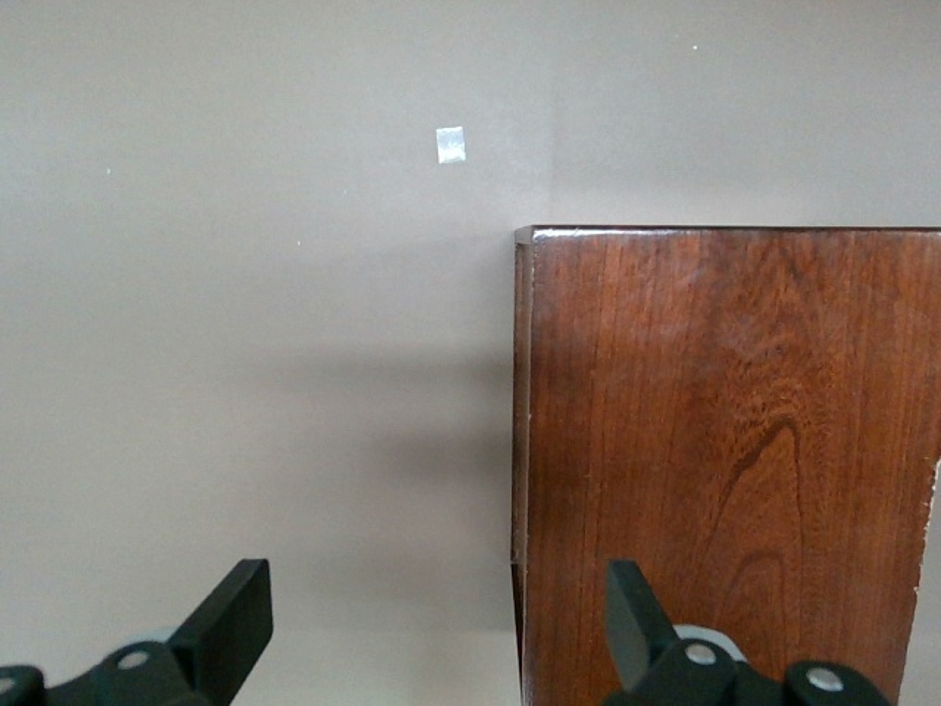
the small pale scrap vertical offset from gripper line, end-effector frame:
up by 22.0 cm
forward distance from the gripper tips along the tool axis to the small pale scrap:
37.5 cm
